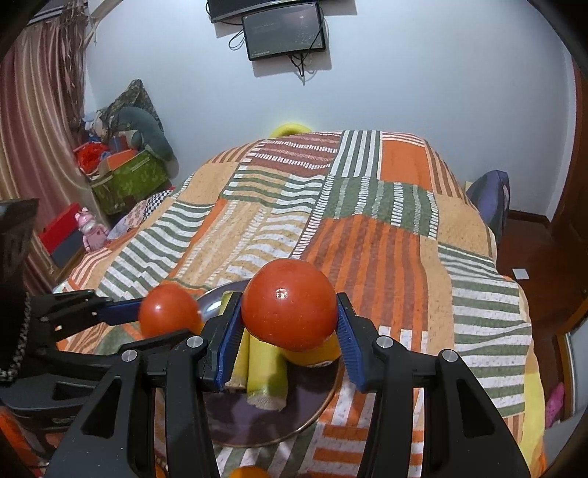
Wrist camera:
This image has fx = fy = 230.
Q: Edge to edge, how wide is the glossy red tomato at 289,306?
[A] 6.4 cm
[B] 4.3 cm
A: B
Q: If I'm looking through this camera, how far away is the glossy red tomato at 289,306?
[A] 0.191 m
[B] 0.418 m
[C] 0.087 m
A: C
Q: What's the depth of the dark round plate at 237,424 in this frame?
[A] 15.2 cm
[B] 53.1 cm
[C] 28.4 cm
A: A
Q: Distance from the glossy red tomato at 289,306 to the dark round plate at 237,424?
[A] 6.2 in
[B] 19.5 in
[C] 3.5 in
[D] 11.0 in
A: A
